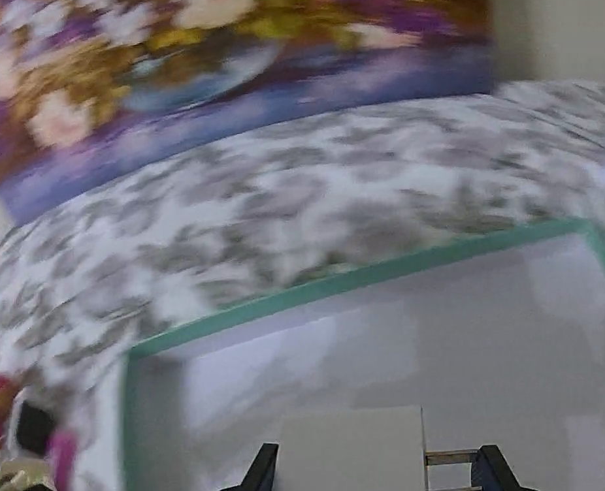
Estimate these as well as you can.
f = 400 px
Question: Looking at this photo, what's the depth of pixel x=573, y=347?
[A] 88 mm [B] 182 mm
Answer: B

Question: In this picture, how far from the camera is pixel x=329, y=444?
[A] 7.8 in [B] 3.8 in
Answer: B

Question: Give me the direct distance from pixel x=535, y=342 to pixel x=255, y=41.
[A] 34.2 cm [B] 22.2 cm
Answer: A

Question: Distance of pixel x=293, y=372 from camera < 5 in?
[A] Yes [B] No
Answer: B

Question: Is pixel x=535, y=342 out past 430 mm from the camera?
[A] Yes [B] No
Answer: B

